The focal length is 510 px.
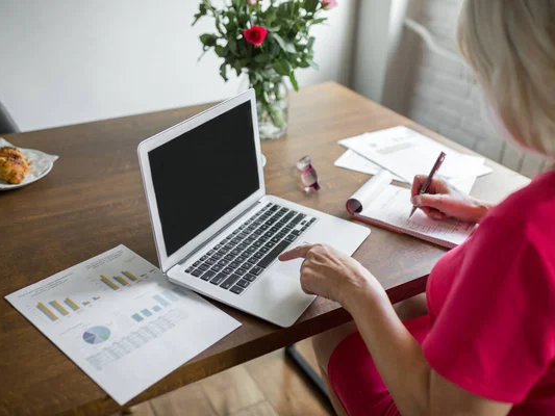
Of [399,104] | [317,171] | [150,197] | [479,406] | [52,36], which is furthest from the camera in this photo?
[399,104]

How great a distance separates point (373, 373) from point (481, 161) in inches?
29.1

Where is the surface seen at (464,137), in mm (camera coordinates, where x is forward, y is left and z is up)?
(2587, -943, 354)

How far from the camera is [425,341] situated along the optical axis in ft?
2.38

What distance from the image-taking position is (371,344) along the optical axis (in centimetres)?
83

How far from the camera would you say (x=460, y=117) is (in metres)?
2.58

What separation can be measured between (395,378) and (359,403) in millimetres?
272

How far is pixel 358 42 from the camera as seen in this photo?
2923 mm

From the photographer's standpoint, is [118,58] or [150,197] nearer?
[150,197]

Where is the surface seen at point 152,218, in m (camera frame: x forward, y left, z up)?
(0.92, 0.22, -0.02)

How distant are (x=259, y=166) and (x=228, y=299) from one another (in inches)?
15.7

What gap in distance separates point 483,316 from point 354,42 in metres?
2.55

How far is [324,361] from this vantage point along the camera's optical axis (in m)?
1.17

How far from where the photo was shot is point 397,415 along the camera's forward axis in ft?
3.18

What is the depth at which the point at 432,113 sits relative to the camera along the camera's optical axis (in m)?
2.76

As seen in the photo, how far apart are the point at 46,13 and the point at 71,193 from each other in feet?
4.17

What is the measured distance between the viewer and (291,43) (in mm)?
1366

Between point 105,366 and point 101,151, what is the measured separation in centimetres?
85

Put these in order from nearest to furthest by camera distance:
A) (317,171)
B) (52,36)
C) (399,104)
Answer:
(317,171) → (52,36) → (399,104)

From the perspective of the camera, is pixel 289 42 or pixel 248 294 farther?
pixel 289 42

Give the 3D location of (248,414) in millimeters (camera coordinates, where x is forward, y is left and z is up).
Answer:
(1678, 95, -675)

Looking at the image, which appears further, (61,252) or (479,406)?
(61,252)

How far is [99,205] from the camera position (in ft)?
4.08
